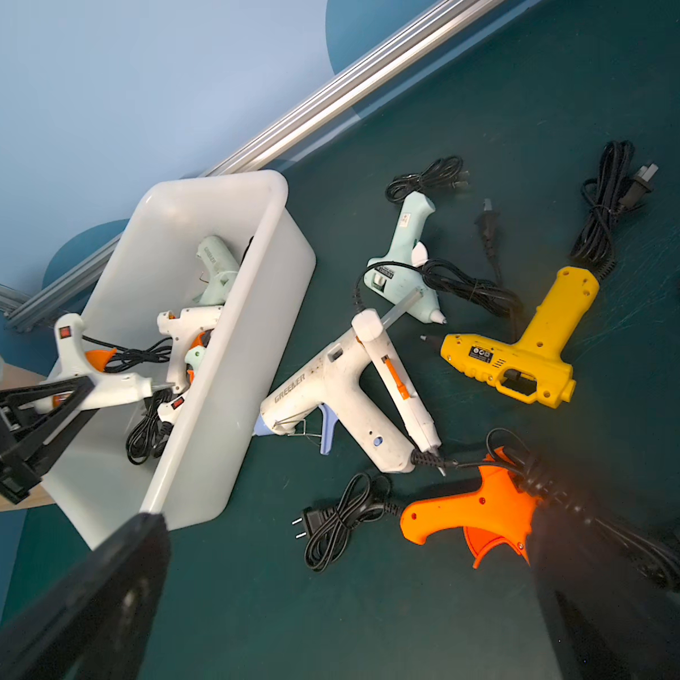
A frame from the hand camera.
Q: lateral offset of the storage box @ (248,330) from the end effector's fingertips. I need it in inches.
left: 4.0 in
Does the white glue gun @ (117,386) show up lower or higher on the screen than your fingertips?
higher
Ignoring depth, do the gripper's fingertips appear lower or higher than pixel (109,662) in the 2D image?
higher
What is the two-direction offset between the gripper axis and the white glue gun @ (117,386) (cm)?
left: 23.0 cm / down: 14.0 cm
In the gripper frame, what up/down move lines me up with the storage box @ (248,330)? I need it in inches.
down: 4.2 in
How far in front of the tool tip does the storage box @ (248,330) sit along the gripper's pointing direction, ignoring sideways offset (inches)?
12.0 in
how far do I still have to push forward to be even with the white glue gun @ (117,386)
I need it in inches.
10.1 in
